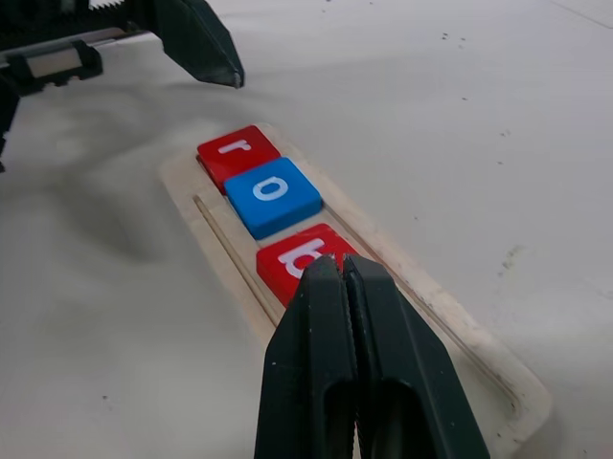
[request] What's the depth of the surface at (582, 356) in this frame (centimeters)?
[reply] 11.2 cm
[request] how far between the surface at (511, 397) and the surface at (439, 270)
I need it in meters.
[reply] 0.045 m
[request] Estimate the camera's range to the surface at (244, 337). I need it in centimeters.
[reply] 12.4 cm
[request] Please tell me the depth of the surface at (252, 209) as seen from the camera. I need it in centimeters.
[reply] 15.1 cm
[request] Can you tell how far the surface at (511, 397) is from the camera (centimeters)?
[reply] 10.5 cm
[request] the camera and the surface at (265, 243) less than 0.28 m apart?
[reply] yes
